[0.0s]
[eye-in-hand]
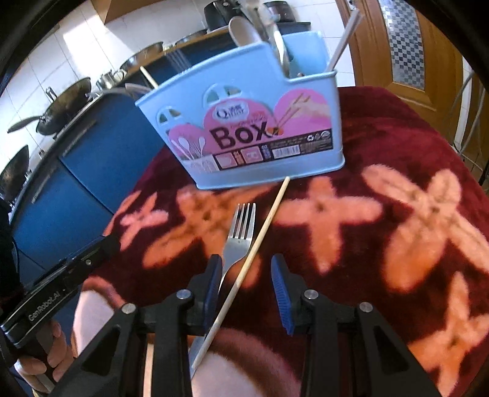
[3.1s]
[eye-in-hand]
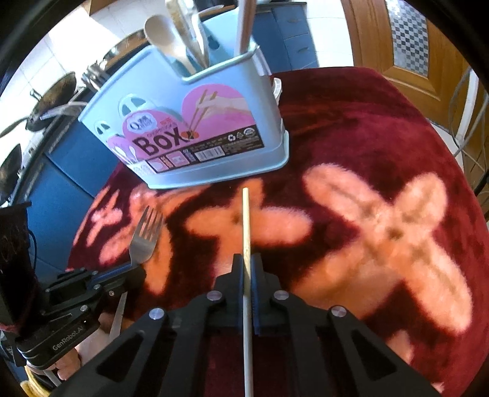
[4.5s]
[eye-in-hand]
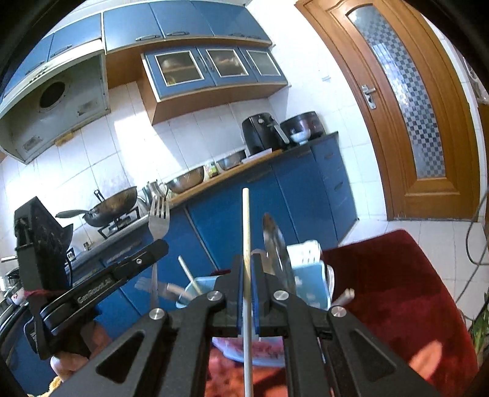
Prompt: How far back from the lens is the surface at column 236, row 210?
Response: 80.2 centimeters

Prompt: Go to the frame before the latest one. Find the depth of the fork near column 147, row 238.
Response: 15.6 centimeters

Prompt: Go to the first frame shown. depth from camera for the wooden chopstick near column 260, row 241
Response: 15.4 centimeters

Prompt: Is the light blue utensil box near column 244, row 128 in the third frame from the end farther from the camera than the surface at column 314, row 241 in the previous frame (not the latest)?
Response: yep

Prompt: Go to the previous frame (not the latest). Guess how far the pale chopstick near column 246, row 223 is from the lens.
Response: 13.6 centimeters

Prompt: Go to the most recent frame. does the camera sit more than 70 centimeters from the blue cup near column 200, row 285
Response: nope

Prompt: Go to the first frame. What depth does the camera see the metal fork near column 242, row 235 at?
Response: 16.4 centimeters

